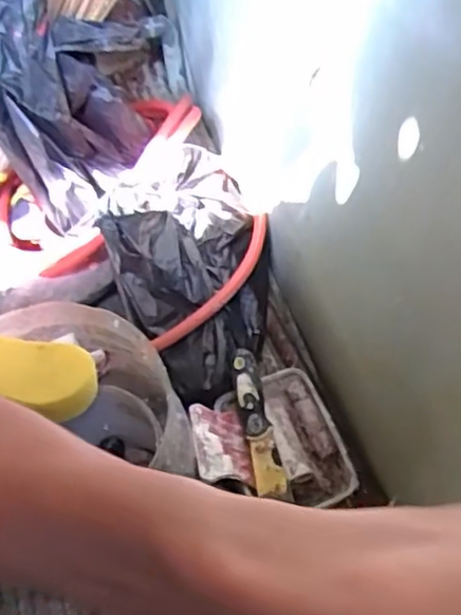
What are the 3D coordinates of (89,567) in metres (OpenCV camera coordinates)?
(-0.042, 0.078, 0.204)

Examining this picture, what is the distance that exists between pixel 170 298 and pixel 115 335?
116 millimetres

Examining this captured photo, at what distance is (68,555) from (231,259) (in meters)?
0.66

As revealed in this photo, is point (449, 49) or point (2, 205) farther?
point (2, 205)

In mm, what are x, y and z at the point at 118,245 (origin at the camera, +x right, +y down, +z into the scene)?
(-130, -71, 829)

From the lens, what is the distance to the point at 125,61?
1.24 metres

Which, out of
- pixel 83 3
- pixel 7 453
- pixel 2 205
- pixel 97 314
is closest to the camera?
pixel 7 453

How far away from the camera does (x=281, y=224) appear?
0.81 m

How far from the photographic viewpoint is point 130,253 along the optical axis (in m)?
0.82

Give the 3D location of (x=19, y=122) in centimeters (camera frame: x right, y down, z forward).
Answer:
(-25.3, -22.1, 86.9)

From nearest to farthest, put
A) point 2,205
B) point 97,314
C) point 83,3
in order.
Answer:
point 97,314 < point 83,3 < point 2,205

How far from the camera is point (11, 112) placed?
2.848 feet

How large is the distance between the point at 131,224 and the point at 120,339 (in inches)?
6.01

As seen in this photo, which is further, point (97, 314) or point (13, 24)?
point (13, 24)

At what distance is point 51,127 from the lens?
87.4 cm

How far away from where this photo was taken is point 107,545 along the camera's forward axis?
19.3cm

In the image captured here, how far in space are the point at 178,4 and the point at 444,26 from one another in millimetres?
768

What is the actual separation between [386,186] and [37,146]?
523 millimetres

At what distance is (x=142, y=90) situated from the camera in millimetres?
1236

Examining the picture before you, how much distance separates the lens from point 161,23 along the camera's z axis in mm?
1128

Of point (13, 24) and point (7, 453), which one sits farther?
point (13, 24)

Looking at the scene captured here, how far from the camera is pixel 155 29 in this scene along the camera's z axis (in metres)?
1.14
